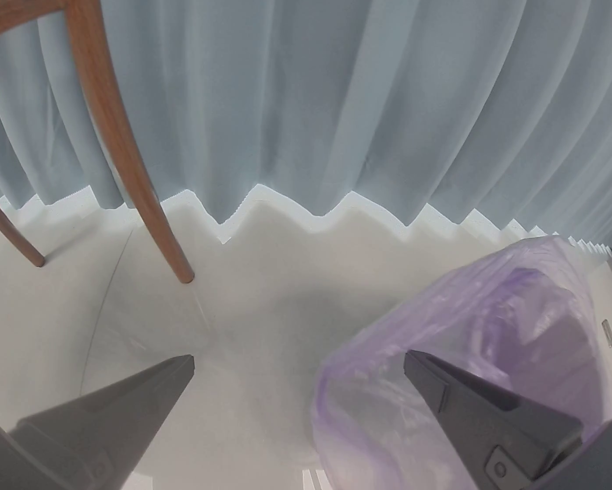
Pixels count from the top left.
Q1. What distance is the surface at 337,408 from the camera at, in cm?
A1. ~26.8 centimetres

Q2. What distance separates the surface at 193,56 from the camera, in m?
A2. ~0.190 metres

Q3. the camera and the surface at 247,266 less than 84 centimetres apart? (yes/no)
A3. yes

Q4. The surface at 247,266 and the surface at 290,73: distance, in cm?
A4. ~32.5 centimetres

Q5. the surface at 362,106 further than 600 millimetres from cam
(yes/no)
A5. no

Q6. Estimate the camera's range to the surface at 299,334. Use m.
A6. ~0.330 metres

